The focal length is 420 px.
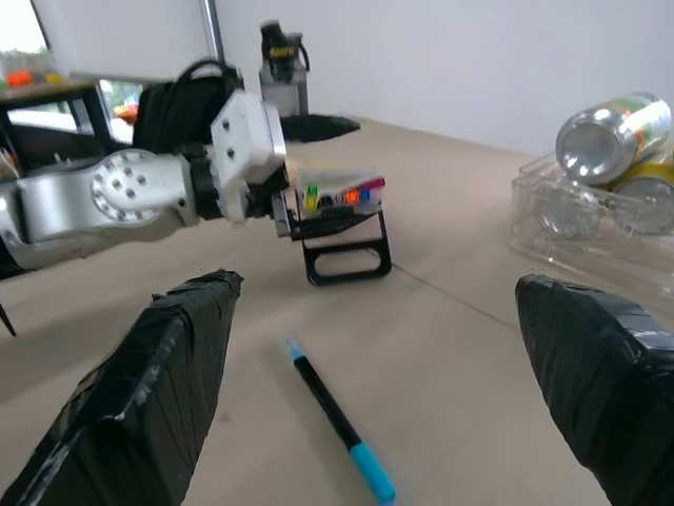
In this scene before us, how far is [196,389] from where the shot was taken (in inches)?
2.91

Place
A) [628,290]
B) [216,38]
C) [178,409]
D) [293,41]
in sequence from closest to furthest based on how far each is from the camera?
[178,409], [628,290], [293,41], [216,38]

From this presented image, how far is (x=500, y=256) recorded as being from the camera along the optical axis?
40.5 centimetres

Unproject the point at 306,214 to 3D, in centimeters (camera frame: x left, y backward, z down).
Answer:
(2.2, -35.3, -3.2)

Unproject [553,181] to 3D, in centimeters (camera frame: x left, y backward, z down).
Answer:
(-19.6, -36.6, -6.2)

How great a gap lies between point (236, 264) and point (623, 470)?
0.387m

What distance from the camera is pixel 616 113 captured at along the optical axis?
13.35 inches

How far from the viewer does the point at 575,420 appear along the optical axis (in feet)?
0.246

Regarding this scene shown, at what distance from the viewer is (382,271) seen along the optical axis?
0.383 metres

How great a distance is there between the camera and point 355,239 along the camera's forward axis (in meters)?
0.403

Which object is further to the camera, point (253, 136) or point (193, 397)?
point (253, 136)

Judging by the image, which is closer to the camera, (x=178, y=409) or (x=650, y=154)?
(x=178, y=409)

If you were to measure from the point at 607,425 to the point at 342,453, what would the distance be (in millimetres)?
195

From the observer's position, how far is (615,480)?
66mm

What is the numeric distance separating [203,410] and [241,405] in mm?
209

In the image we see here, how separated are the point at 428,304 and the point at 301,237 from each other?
0.394 feet

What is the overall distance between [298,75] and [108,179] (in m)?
0.588

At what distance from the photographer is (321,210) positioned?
1.161 feet

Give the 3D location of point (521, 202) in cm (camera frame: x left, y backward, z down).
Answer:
(-18.4, -40.3, -4.8)

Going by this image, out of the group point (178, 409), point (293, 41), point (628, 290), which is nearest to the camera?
point (178, 409)

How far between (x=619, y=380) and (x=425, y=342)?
0.253 meters

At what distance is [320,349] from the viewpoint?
311 millimetres

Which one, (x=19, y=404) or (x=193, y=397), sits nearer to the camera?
(x=193, y=397)
